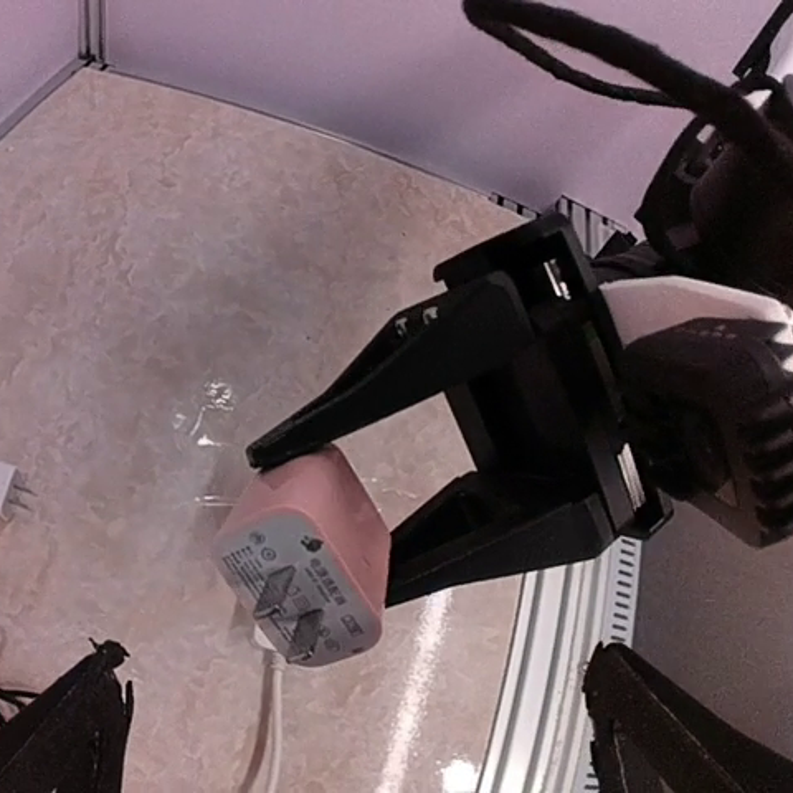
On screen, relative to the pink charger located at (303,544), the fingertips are lower.
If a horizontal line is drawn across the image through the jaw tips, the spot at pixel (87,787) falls below it.
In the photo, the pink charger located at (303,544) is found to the left of the gripper.
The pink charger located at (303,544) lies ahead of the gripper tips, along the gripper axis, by 1.4 in.
